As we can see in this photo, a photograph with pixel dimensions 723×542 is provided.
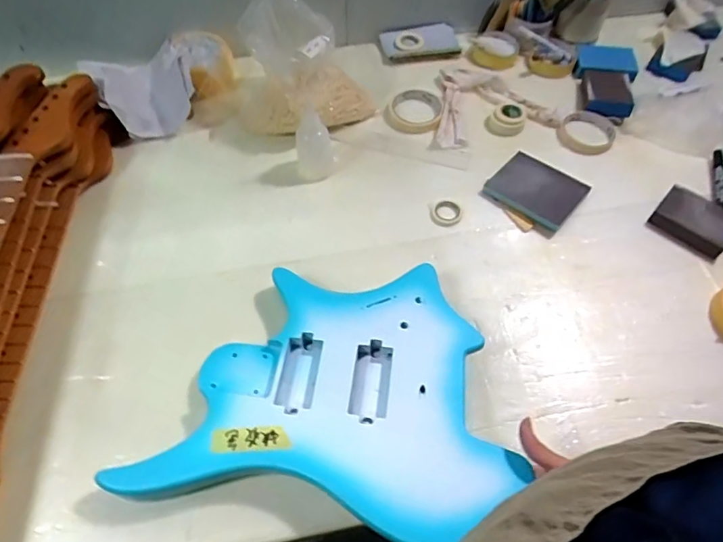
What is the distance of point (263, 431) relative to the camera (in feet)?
1.702

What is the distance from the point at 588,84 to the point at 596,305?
36.6 cm

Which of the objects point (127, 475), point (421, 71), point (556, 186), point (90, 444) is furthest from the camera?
point (421, 71)

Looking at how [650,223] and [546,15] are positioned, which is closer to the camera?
[650,223]

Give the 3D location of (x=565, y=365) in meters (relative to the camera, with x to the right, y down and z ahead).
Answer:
(0.239, 0.112, 0.600)

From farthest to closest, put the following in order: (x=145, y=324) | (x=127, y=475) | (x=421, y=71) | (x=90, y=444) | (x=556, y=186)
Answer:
(x=421, y=71) > (x=556, y=186) > (x=145, y=324) > (x=90, y=444) > (x=127, y=475)

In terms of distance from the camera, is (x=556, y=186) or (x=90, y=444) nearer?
(x=90, y=444)

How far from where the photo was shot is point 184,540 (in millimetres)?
515

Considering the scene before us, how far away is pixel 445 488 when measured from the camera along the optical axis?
0.477m

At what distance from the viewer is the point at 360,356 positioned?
1.914 feet

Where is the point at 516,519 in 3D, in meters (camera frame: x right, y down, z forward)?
(0.072, 0.115, 0.236)

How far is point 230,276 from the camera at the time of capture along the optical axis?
2.229 feet

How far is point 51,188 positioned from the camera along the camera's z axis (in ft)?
2.213

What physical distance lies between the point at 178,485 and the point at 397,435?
21.9cm

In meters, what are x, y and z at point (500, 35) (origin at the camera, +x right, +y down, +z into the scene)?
(0.225, -0.381, 0.826)

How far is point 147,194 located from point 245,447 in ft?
1.376

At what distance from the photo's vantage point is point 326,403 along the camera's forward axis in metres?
0.535

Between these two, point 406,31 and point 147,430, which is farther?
point 406,31

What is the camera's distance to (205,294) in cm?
66.6

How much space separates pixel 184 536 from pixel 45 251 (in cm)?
39.7

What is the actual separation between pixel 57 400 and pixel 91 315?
0.106 metres

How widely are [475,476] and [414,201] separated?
38.0 cm

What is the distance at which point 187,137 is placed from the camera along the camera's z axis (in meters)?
0.795
